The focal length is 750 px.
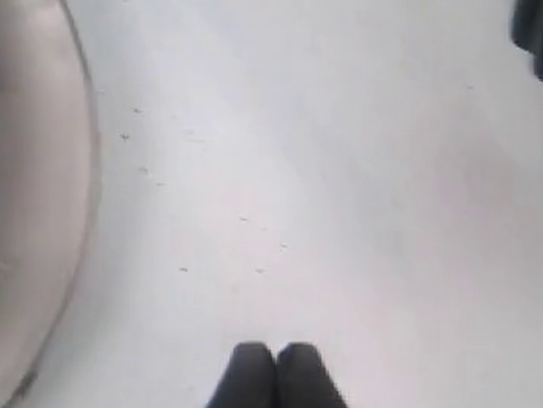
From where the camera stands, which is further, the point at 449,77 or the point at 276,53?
the point at 449,77

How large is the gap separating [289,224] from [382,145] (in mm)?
93

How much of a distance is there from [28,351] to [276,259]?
117 millimetres

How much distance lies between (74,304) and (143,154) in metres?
0.066

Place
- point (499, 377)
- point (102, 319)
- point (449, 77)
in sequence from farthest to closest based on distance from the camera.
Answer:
point (449, 77)
point (499, 377)
point (102, 319)

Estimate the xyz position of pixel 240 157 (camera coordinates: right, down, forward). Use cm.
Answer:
(-1.3, -1.9, 31.2)

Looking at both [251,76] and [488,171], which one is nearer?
[251,76]

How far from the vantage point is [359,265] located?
34.2cm

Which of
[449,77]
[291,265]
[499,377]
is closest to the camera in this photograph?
[291,265]

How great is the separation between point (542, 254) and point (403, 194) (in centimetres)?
13.3

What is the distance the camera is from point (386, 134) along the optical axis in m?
0.395

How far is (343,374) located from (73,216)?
5.28 inches

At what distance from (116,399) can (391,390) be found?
0.137 meters

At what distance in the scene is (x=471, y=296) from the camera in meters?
0.398

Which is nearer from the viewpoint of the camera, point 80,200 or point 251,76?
point 80,200

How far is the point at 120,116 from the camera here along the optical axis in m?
0.277

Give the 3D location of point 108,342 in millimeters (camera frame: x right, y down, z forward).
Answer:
(-52, 44, 242)

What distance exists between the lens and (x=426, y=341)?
35.8 centimetres

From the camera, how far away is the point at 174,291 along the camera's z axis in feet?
0.872

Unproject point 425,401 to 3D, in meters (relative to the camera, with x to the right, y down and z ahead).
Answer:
(0.069, 0.088, 0.343)

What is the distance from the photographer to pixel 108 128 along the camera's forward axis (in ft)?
0.889

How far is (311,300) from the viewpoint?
1.026ft

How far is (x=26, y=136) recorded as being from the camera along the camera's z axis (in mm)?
240
